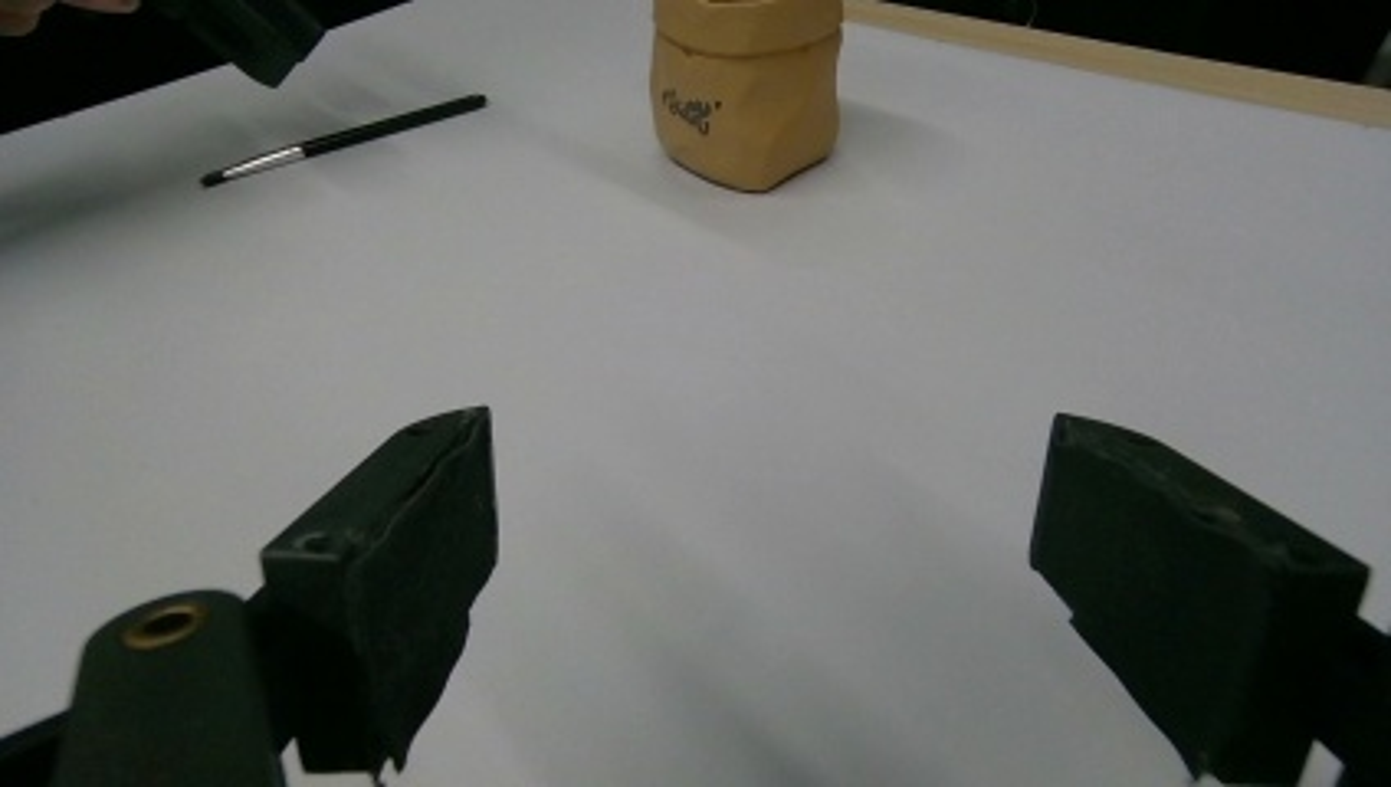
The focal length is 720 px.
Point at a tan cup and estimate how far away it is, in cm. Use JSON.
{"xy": [746, 90], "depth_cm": 27.5}
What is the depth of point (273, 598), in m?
0.063
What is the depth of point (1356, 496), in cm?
17.6
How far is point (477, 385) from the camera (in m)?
0.241
